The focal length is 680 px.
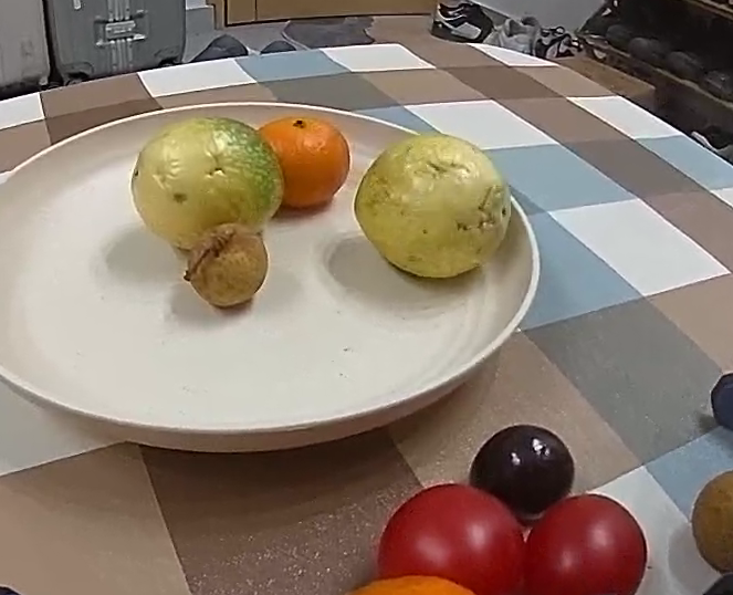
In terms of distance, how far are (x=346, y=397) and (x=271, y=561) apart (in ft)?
0.182

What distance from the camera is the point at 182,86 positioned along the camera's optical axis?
15.53 inches

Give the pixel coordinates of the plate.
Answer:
[94, 384]

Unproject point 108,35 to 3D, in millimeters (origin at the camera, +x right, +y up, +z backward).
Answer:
(-609, 665, -1507)

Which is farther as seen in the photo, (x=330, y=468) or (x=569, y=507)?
(x=330, y=468)

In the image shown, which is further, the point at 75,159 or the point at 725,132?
the point at 725,132

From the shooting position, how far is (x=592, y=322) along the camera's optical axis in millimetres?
238

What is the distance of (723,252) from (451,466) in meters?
0.206

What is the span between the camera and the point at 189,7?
2057 mm

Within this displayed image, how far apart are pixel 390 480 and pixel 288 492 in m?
0.027

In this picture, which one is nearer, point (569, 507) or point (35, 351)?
point (569, 507)

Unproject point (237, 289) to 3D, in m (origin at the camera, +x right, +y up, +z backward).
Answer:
(-0.039, 0.003, -0.206)

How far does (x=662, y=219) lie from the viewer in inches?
12.43

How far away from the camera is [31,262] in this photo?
0.225 m

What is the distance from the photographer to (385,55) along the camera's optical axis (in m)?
0.472

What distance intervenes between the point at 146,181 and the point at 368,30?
2167 millimetres

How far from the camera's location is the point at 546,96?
440 millimetres

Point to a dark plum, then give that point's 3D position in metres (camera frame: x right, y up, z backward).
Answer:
[522, 471], at (0.037, -0.040, -0.154)

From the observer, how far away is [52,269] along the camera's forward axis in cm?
22.7
